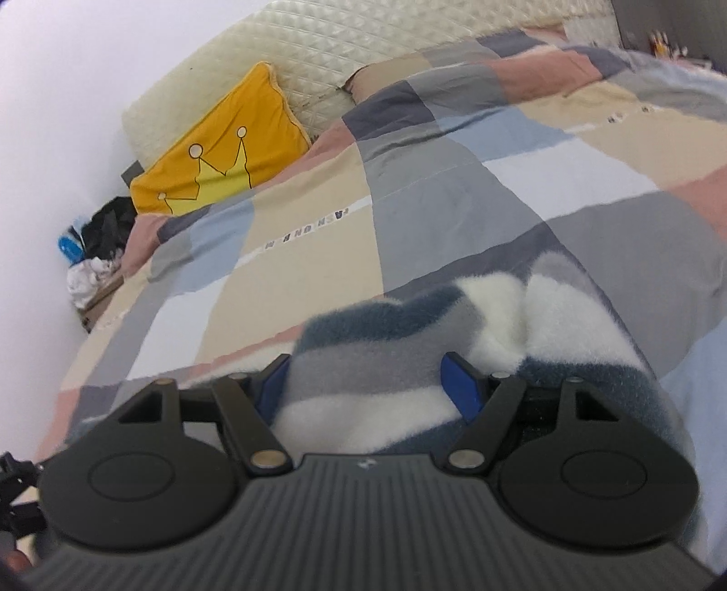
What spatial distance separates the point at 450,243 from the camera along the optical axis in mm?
316

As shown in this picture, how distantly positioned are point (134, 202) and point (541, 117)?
1.195 m

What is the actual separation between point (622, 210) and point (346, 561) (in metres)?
0.343

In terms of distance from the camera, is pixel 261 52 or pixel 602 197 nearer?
pixel 602 197

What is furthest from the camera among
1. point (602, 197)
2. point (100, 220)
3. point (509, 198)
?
point (100, 220)

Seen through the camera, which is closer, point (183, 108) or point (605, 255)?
point (605, 255)

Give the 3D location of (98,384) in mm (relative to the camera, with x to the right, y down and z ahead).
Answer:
(-464, 174, 418)

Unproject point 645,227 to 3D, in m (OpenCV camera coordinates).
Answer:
(0.245, -0.050, 0.223)

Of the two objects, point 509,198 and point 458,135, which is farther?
point 458,135

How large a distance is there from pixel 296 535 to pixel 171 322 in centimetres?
51.9

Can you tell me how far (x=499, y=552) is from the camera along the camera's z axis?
1.33 inches

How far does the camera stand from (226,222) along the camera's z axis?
65.8 centimetres

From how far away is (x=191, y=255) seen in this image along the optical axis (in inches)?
25.43

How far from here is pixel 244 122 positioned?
2.671 ft

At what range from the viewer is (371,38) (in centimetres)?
79.2

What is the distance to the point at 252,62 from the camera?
32.38 inches

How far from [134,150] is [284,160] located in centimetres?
70.1

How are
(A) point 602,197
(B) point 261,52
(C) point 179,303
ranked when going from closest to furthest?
1. (A) point 602,197
2. (C) point 179,303
3. (B) point 261,52

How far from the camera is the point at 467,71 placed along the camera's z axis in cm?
57.6

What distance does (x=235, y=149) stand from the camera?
83.1cm

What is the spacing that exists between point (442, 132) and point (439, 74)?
6.28 inches

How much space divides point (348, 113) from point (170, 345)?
590 mm

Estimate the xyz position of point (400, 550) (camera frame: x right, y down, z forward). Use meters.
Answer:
(0.004, 0.037, 0.036)
